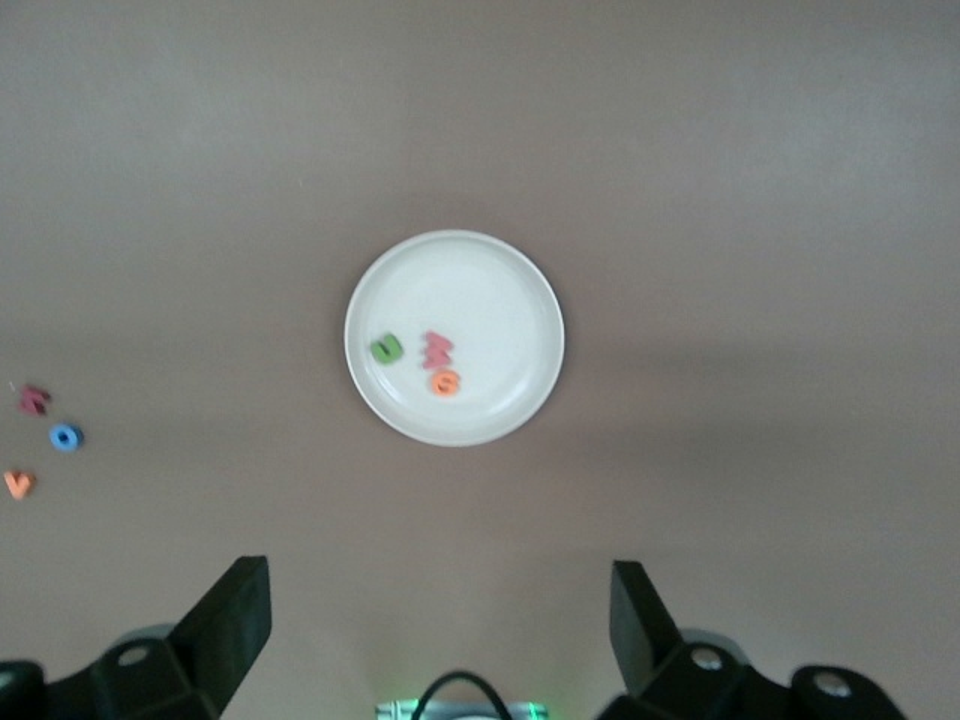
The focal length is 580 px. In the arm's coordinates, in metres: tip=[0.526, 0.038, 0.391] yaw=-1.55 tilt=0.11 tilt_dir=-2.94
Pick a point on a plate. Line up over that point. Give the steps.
Plate: at (455, 321)
Where the gripper would land: (459, 331)
Gap right in the image ≈ -0.004 m
Gap up in the image ≈ 0.009 m
Image right, in the arm's axes = (cos(yaw), sin(yaw)) = (cos(-1.55), sin(-1.55)) = (0.021, -1.000)
Image up, in the arm's axes = (-sin(yaw), cos(yaw)) = (1.000, 0.021)
Move = gap right * image right + gap up * image up = -0.004 * (0.021, -1.000) + 0.009 * (1.000, 0.021) = (0.009, 0.004) m
Target = tip + move = (0.526, 0.038) + (0.009, 0.004) = (0.535, 0.042) m
Distance to move = sqrt(0.009^2 + 0.004^2) = 0.010 m
Lined up before the move (within 0.02 m)? 0.010 < 0.02, so yes
